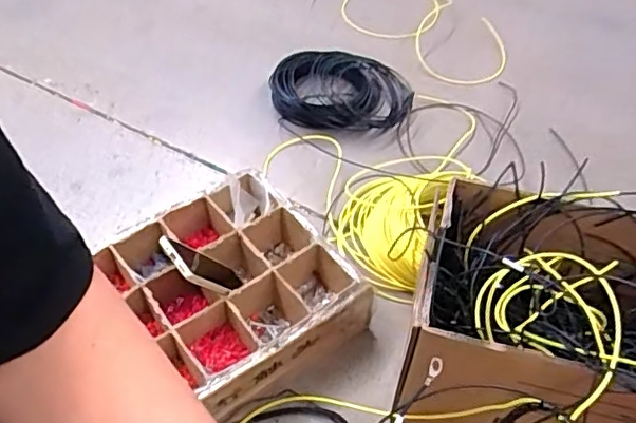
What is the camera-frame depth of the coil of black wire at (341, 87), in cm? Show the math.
Edges: (269, 91), (412, 91)
True span across the line of sight ≈ 26.7 cm
Apparent span = 412 − 269 = 143 px
Focal length ≈ 610 px
Depth = focal length × true span ÷ apparent span = 610 × 26.7 ÷ 143 = 113.9 cm
